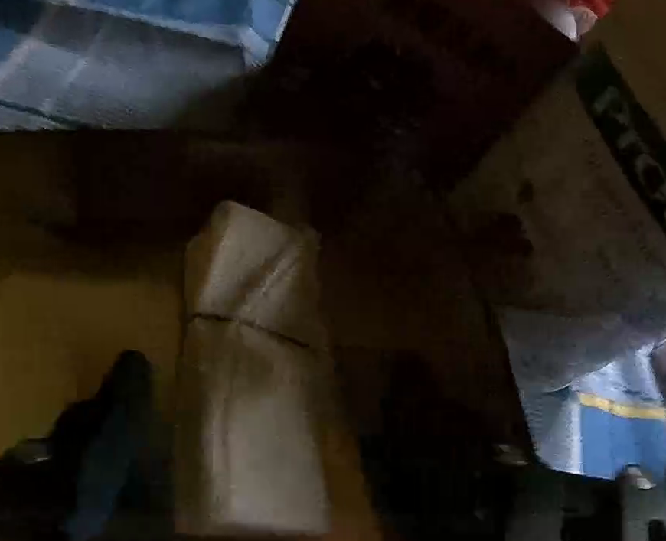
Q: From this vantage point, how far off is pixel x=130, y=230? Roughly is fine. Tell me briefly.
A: The camera is separated from pixel x=130, y=230 by 16 centimeters.
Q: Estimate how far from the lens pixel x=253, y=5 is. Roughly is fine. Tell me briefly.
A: Pixel x=253, y=5 sits 26 centimeters from the camera.
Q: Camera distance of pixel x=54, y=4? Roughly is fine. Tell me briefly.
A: The camera is separated from pixel x=54, y=4 by 21 centimeters.
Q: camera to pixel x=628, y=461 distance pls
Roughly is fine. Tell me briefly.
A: The distance from the camera to pixel x=628, y=461 is 22 centimeters.
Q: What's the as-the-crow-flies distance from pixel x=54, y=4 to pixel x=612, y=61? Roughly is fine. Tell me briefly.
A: The Euclidean distance from pixel x=54, y=4 to pixel x=612, y=61 measures 29 centimeters.
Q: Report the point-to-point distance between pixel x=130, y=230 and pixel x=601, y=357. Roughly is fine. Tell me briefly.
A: The distance from pixel x=130, y=230 to pixel x=601, y=357 is 20 centimeters.
